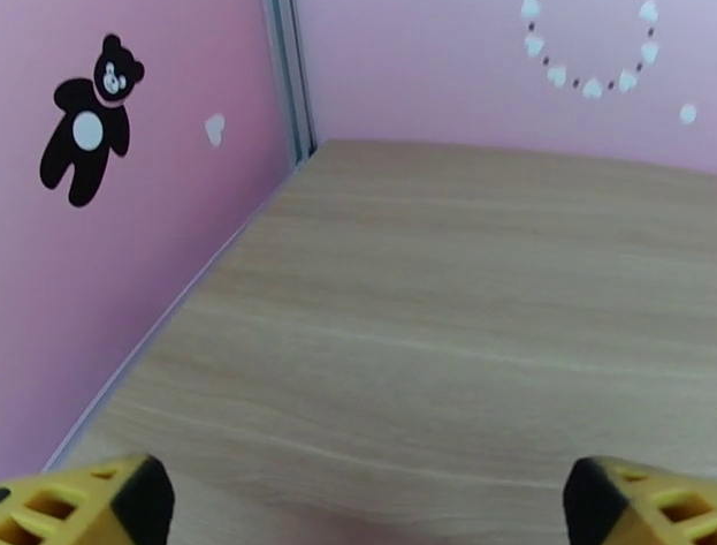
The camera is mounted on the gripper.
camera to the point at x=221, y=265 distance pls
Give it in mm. 425
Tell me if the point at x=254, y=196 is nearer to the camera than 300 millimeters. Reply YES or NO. NO
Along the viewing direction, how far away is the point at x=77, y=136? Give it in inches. 13.0
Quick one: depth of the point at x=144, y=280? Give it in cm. 43.1
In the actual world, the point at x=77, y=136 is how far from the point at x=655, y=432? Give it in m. 0.465
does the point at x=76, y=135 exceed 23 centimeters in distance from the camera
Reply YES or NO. YES
